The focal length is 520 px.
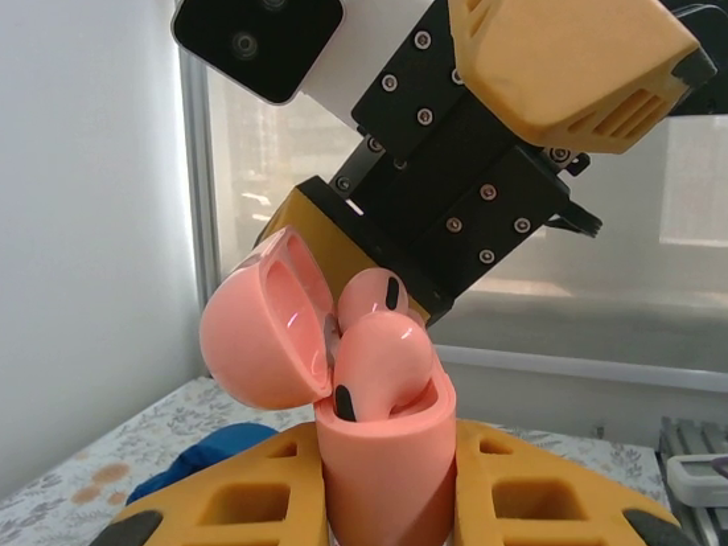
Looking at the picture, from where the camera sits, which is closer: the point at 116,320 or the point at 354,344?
the point at 354,344

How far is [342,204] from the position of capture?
0.562ft

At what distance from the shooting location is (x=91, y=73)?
700mm

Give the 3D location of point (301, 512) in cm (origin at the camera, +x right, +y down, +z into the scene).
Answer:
(-0.8, 3.0, 6.7)

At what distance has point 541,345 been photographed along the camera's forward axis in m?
0.803

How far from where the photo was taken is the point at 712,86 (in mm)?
229

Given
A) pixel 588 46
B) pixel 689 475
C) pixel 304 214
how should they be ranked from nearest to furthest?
pixel 588 46 < pixel 304 214 < pixel 689 475

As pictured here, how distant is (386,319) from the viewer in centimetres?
7.8

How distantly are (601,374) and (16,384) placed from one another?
0.791 metres

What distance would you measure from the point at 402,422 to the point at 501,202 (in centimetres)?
10.6

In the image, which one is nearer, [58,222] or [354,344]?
[354,344]

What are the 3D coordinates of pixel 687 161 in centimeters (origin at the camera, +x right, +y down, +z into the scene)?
(43.8, -15.0, 68.1)

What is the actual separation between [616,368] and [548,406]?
12.2 centimetres

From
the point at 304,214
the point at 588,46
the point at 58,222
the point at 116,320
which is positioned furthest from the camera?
the point at 116,320

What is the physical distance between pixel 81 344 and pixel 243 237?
0.308 m

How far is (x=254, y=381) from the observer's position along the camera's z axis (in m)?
0.072

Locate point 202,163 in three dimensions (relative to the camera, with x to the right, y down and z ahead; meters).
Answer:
(-0.264, -0.180, 0.854)

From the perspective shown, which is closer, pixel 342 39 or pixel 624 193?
pixel 342 39

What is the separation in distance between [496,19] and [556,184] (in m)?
0.087

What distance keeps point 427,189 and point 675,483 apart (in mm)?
574

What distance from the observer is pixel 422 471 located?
0.070 m

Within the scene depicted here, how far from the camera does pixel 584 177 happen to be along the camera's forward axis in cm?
72.9

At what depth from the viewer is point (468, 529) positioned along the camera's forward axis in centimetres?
6.3
